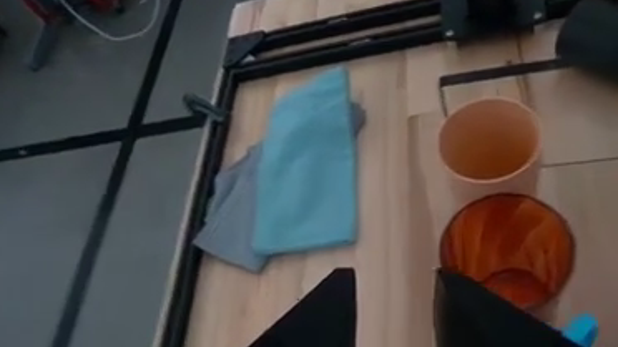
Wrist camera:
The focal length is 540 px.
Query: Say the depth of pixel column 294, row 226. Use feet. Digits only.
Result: 2.0
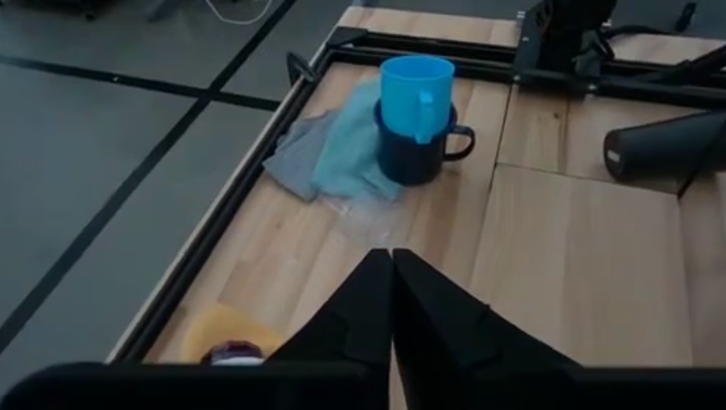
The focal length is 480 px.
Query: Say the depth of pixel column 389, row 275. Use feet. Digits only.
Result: 0.3
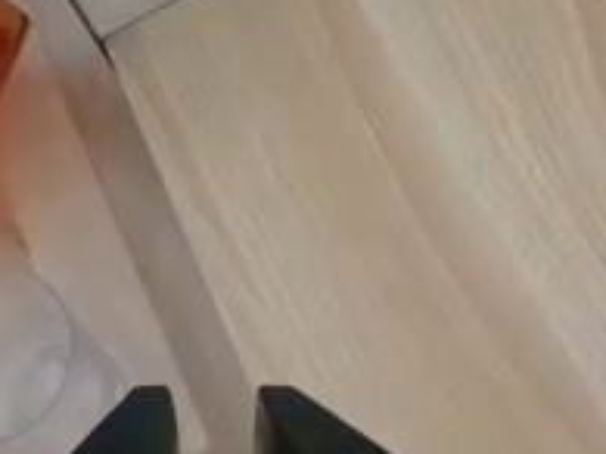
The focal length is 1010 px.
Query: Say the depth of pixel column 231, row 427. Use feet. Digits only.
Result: 1.4
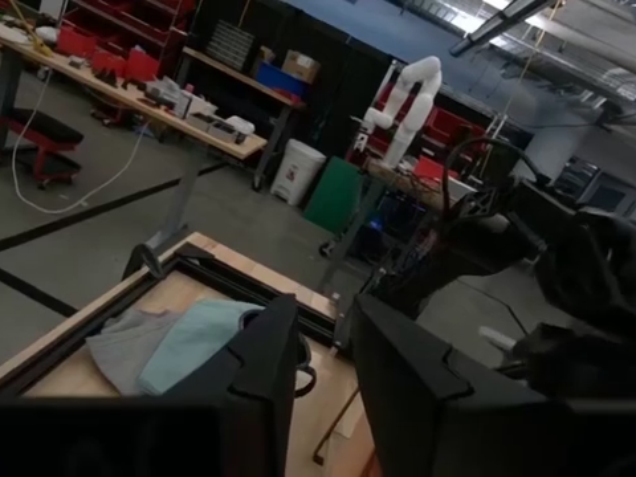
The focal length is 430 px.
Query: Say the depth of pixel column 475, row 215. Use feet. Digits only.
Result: 1.4
